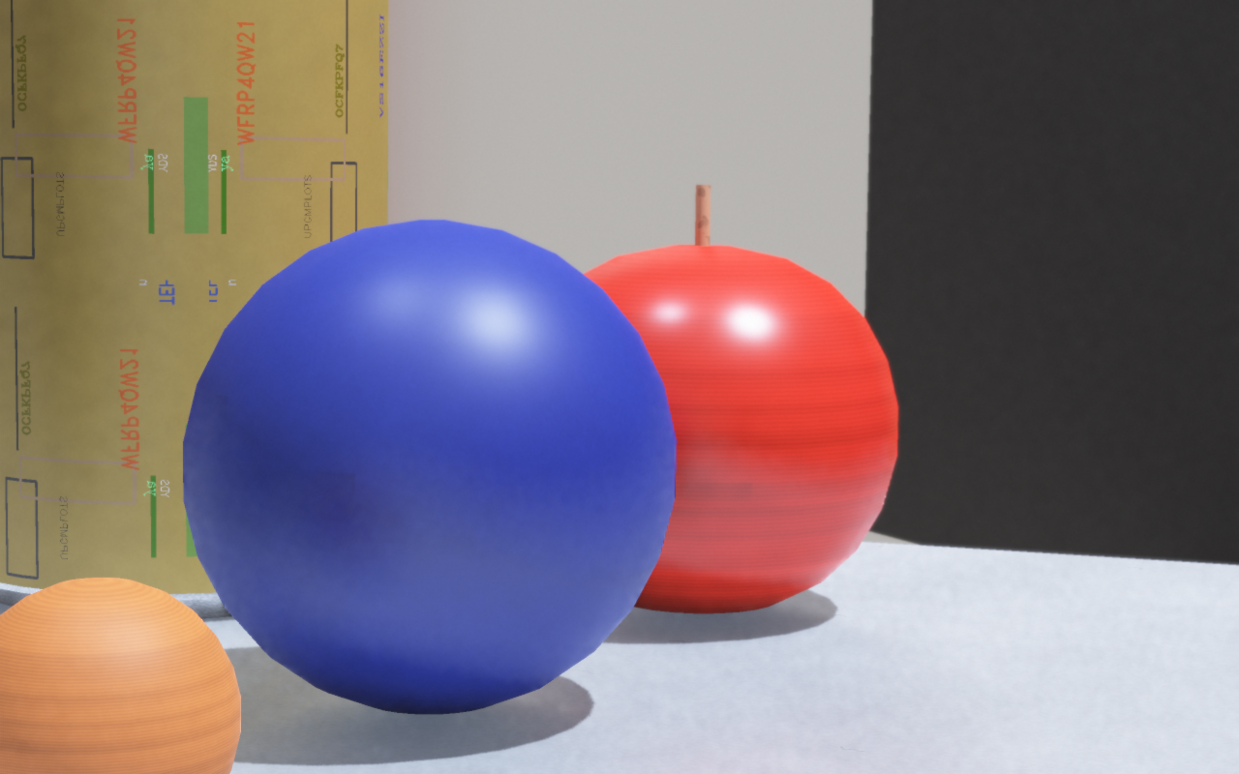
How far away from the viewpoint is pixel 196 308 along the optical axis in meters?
0.347

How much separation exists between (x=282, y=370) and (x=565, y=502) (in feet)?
0.128

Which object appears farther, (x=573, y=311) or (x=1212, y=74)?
(x=1212, y=74)

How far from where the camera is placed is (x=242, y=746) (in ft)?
0.913

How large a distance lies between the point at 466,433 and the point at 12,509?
0.401 feet

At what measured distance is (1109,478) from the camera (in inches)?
194.51

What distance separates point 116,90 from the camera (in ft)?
1.123

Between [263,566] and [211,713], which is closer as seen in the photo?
[211,713]

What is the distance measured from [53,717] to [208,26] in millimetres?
156

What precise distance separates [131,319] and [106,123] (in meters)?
0.031

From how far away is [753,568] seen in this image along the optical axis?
1.127 ft

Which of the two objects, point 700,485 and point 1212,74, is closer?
point 700,485

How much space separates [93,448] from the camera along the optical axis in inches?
13.72

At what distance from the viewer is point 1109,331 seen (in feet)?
16.155

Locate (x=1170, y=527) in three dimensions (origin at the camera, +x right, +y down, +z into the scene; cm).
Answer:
(120.7, 30.8, 476.7)

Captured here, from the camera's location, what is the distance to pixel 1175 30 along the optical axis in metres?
4.702

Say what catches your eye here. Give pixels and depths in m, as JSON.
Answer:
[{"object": "ball", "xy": [429, 466], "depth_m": 0.263}]

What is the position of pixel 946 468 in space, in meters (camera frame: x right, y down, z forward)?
(0.824, 0.206, 5.493)
